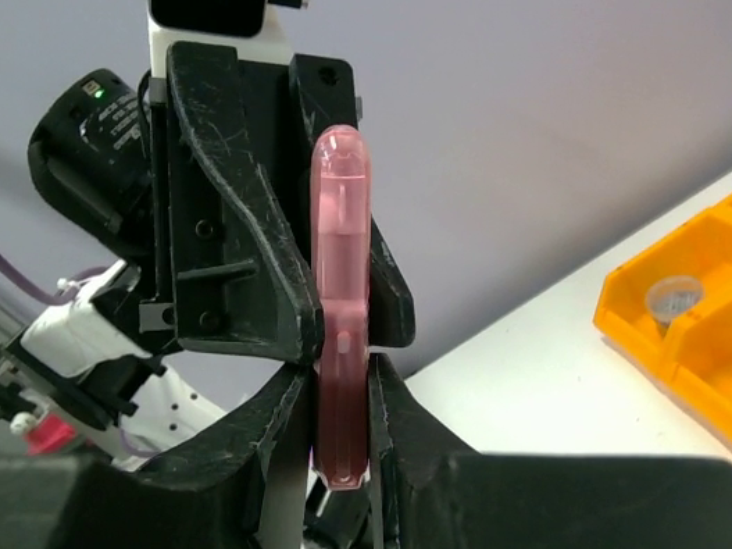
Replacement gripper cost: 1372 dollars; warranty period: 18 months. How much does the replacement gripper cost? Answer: The replacement gripper costs 1372 dollars.
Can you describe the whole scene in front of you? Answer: A pink, translucent tube with a rounded top is held upright between black gripper fingers, with a second black gripper reaching in from above. Parts of a white and black robot arm are visible on the left. On the right, an orange-yellow tray with a small round clear item in it sits on a white surface, against a plain greyish wall.
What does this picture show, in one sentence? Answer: It shows a pink translucent tube between two black robot grippers, with an orange-yellow tray on a white surface to the right.
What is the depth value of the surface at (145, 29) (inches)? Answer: 23.5 inches.
